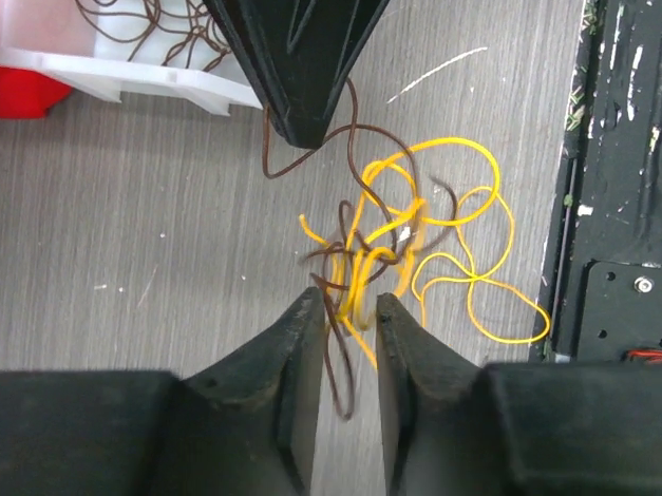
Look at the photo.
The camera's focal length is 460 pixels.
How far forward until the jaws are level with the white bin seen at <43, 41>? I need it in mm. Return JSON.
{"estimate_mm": 221}
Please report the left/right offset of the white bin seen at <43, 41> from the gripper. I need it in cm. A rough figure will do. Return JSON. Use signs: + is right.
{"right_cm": -21}
